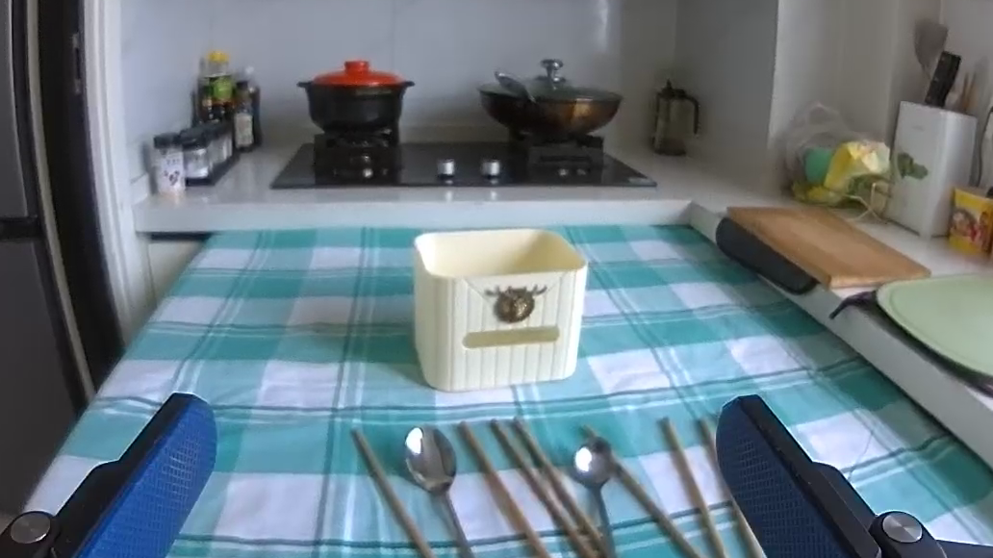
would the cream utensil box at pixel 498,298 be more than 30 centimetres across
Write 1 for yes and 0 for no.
0
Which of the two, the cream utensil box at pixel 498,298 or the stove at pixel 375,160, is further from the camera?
The stove.
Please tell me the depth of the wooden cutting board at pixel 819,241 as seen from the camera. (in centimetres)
79.3 centimetres.
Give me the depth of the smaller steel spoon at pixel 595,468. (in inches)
17.9 inches.
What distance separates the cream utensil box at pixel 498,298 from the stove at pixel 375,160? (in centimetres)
73.7 centimetres.
